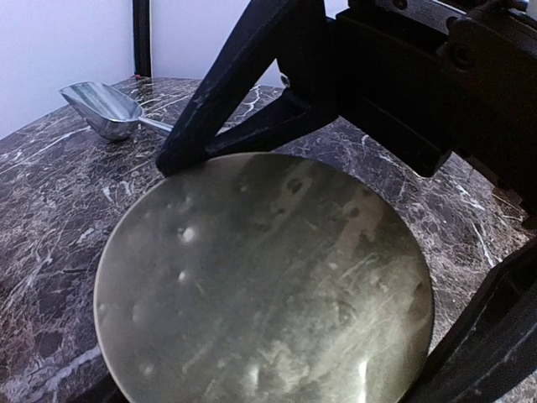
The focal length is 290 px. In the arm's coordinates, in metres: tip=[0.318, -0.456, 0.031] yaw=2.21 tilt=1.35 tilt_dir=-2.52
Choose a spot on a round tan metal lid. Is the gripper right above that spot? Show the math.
Round tan metal lid: at (260, 280)
Going straight down, the gripper lands at: (268, 355)
Offset right in the picture ≈ -0.005 m
Offset up in the picture ≈ -0.002 m
Picture right, in the arm's axes = (cos(yaw), sin(yaw)) = (cos(2.21), sin(2.21)) = (-0.597, 0.803)
Picture up, in the arm's axes = (-sin(yaw), cos(yaw)) = (-0.803, -0.597)
Move = offset right × picture right + offset up × picture up = -0.005 × (-0.597, 0.803) + (-0.002) × (-0.803, -0.597) = (0.005, -0.003) m
Target = tip + move = (0.318, -0.456) + (0.005, -0.003) = (0.323, -0.459) m
Length of the move = √(0.005² + (-0.003)²) = 0.006 m
Lined up (within 0.02 m)? 0.006 < 0.02, so yes
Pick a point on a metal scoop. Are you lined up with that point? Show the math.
Metal scoop: at (97, 108)
Going straight down, the gripper lands at: (268, 355)
Offset right in the picture ≈ -0.185 m
Offset up in the picture ≈ 0.237 m
Picture right, in the arm's axes = (cos(yaw), sin(yaw)) = (cos(2.21), sin(2.21)) = (-0.597, 0.803)
Picture up, in the arm's axes = (-sin(yaw), cos(yaw)) = (-0.803, -0.597)
Move = offset right × picture right + offset up × picture up = -0.185 × (-0.597, 0.803) + 0.237 × (-0.803, -0.597) = (-0.080, -0.290) m
Target = tip + move = (0.318, -0.456) + (-0.080, -0.290) = (0.238, -0.746) m
Length of the move = √((-0.080)² + (-0.290)²) = 0.301 m
Lined up (within 0.02 m)? 0.301 ≥ 0.02, so no
